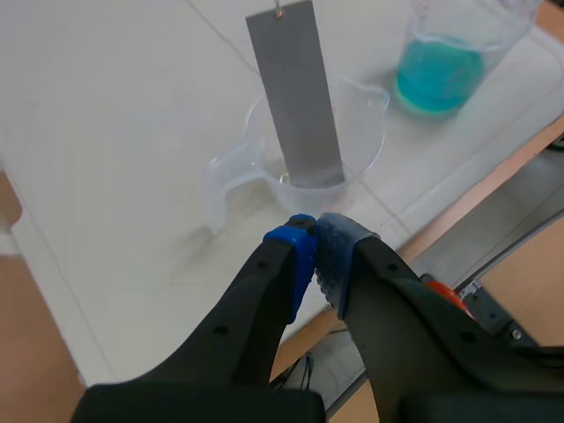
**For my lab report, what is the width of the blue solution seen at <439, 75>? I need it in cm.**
In reality, the blue solution seen at <439, 75> is 7.1 centimeters wide.

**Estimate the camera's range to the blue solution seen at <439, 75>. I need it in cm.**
The image puts the blue solution seen at <439, 75> at a depth of 29.3 centimeters.

